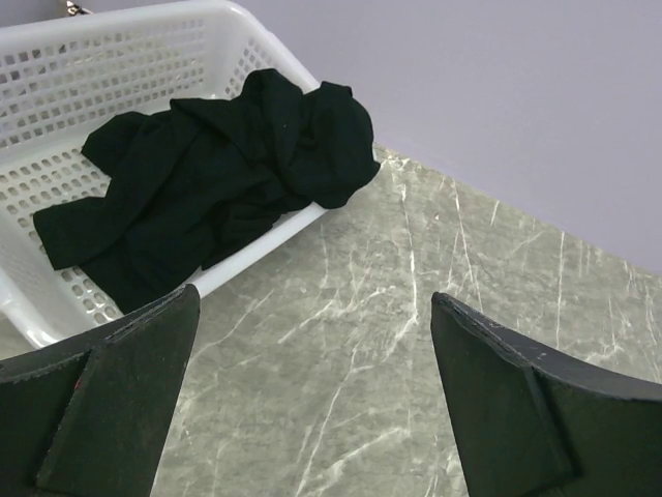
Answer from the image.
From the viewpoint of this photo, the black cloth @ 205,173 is 35.5 cm away.
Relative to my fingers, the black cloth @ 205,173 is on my left.
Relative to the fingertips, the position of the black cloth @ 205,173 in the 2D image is higher.
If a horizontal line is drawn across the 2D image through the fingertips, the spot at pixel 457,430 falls below it.
